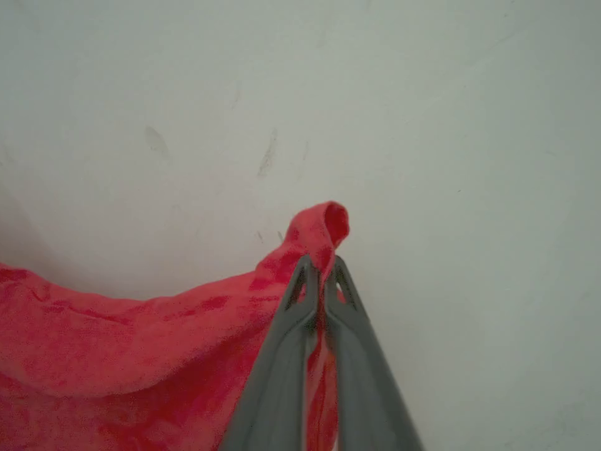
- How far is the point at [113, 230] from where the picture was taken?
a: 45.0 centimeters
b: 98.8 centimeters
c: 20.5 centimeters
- c
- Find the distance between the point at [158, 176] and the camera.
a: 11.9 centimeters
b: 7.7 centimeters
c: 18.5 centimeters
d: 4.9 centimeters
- c
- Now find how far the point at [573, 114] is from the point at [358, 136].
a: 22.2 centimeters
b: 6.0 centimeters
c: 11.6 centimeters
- c
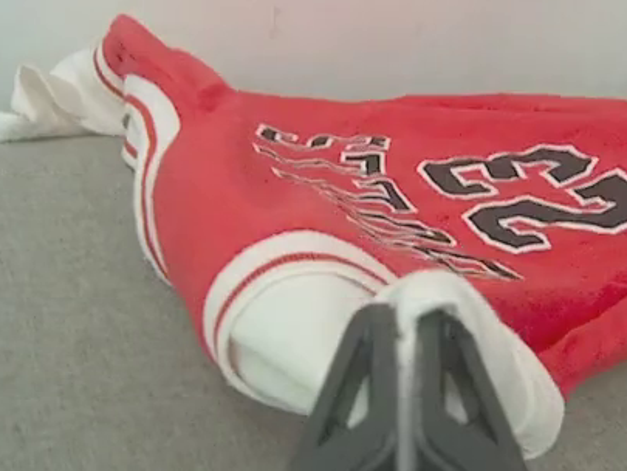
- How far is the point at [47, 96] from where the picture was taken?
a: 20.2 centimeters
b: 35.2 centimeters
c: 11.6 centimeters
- b
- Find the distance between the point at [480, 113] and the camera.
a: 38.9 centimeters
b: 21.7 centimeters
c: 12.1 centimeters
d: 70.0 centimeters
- a
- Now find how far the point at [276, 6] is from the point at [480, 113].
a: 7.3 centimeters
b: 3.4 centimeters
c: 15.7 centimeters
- c
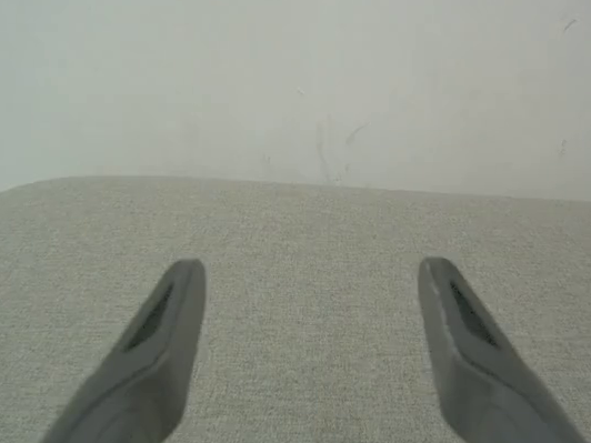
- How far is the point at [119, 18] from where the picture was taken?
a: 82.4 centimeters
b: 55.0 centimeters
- b
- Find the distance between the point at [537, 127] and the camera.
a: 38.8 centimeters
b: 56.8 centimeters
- b
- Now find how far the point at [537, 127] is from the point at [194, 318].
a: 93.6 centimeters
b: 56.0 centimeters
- b
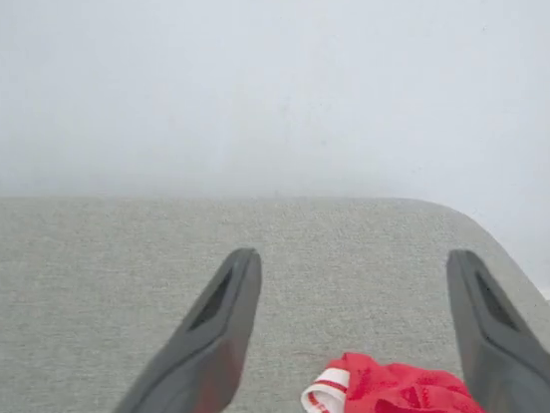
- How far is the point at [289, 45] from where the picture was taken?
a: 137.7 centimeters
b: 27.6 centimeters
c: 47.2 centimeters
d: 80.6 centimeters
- c
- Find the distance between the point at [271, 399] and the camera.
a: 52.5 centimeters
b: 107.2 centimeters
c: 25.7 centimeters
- c
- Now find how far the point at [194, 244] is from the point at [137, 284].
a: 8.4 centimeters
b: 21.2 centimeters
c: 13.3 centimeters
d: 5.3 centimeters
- d
